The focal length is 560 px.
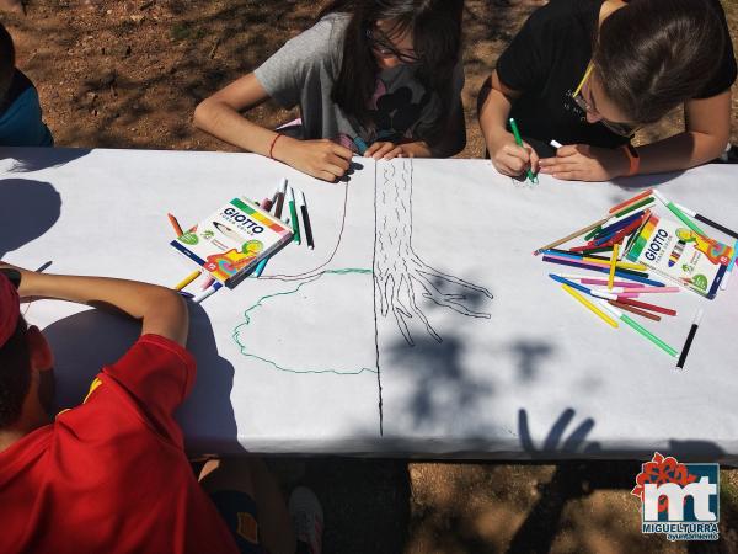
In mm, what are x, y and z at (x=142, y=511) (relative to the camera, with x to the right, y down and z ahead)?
(-439, 453, 1085)

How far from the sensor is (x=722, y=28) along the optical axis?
1546 mm

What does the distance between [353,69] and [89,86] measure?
7.78 feet

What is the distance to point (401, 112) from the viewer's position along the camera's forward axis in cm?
211

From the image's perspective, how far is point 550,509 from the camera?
2141mm

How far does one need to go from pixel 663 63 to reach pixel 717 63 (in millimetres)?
199

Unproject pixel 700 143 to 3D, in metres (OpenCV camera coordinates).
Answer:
(1.08, -0.44, 1.83)

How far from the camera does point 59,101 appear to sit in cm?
339

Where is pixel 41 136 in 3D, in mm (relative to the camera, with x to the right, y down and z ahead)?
(-1213, -521, 2076)

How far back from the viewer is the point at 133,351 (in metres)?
1.26

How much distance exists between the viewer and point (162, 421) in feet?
3.83

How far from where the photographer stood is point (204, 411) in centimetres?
130

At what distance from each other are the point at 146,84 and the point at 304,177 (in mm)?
2325

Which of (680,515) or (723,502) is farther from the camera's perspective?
(723,502)

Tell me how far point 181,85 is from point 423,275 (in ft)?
8.75

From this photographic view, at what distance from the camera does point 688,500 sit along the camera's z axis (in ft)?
4.74

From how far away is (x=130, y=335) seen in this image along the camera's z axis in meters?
1.41

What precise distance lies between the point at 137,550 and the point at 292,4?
3888 millimetres

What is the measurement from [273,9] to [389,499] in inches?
134

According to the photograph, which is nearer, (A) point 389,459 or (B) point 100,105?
(A) point 389,459

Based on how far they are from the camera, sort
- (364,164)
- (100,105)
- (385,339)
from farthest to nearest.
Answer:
(100,105)
(364,164)
(385,339)

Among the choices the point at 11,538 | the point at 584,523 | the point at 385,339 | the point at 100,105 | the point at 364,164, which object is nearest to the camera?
the point at 11,538

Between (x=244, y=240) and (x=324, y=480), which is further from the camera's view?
(x=324, y=480)
